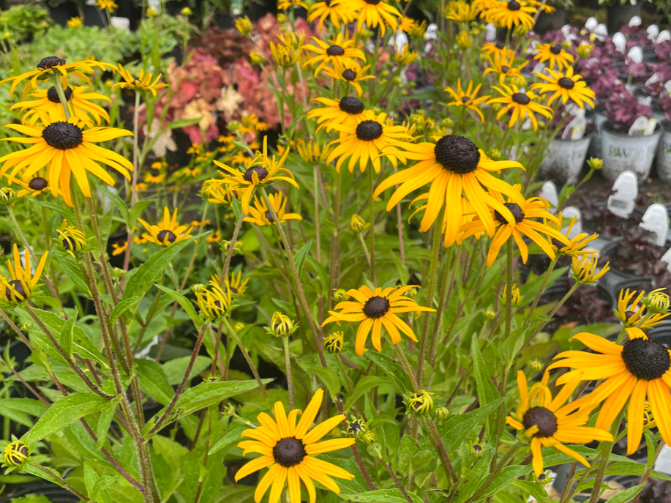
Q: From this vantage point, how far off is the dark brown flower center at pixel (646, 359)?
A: 0.398 meters.
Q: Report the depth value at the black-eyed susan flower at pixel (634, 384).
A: 0.402 meters.
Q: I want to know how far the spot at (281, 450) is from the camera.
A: 0.427 meters.
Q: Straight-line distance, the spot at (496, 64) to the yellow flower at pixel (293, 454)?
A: 0.597 meters.
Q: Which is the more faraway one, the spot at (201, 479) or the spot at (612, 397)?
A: The spot at (201, 479).
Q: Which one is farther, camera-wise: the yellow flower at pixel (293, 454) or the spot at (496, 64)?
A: The spot at (496, 64).
